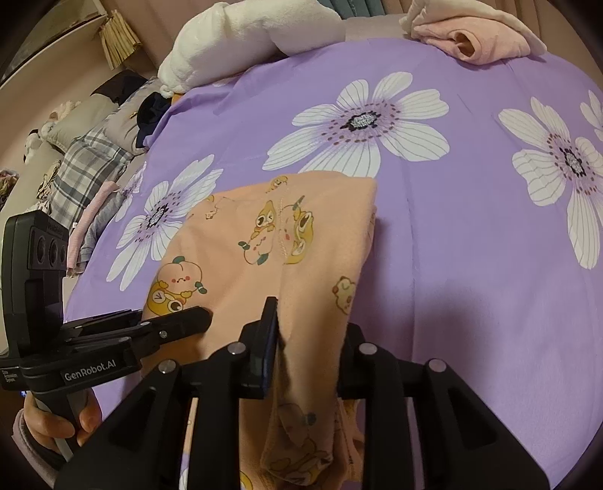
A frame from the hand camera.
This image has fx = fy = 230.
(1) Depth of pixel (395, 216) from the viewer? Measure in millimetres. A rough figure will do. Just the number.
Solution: 167
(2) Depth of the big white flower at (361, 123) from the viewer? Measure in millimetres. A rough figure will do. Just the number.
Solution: 251
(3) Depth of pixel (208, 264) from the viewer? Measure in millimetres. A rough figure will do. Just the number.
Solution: 162
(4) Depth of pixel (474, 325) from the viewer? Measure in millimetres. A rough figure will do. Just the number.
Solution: 104
